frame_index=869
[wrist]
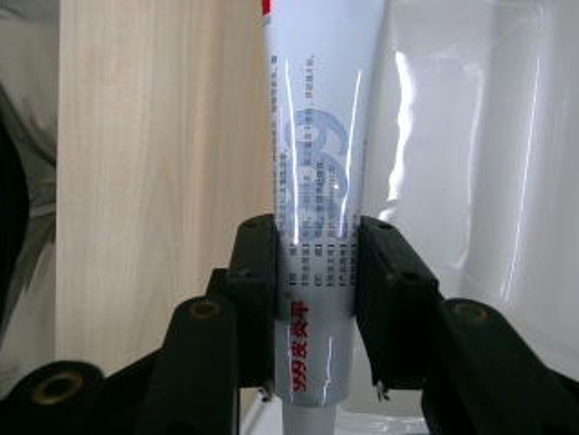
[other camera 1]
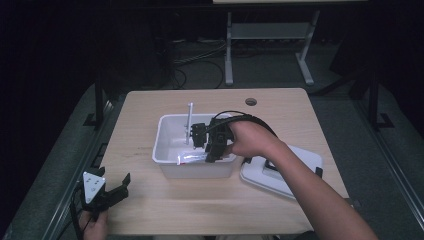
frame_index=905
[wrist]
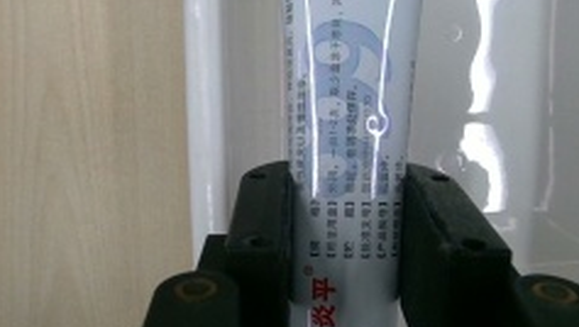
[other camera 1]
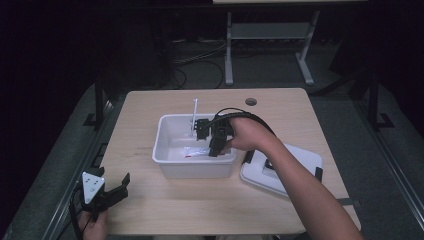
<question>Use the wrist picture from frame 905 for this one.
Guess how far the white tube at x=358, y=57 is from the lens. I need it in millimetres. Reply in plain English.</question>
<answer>The white tube at x=358, y=57 appears at a camera distance of 87 mm.</answer>
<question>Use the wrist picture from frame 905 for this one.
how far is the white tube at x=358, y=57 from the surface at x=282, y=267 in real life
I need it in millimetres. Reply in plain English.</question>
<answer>The Euclidean distance from the surface at x=282, y=267 to the white tube at x=358, y=57 measures 36 mm.</answer>
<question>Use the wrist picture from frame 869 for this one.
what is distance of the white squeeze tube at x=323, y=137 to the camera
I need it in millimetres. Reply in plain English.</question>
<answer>From where the picture was taken, the white squeeze tube at x=323, y=137 is about 88 mm away.</answer>
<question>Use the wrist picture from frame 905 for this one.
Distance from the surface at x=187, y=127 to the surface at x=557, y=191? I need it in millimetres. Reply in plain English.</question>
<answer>From the surface at x=557, y=191 to the surface at x=187, y=127 it is 171 mm.</answer>
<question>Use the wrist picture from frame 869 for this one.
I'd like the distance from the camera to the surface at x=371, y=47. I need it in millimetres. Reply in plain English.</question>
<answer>In camera coordinates, the surface at x=371, y=47 has a depth of 87 mm.</answer>
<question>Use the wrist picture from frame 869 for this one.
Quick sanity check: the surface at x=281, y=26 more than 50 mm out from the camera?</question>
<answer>Yes</answer>
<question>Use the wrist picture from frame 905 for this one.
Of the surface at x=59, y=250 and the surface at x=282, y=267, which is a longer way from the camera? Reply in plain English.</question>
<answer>As for the surface at x=59, y=250 and the surface at x=282, y=267, the farther away is the surface at x=59, y=250.</answer>
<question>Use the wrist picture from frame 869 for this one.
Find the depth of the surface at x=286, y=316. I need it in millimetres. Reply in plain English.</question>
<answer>The surface at x=286, y=316 lies at roughly 95 mm from the camera.</answer>
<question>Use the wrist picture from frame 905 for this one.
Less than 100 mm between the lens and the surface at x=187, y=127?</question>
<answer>No</answer>
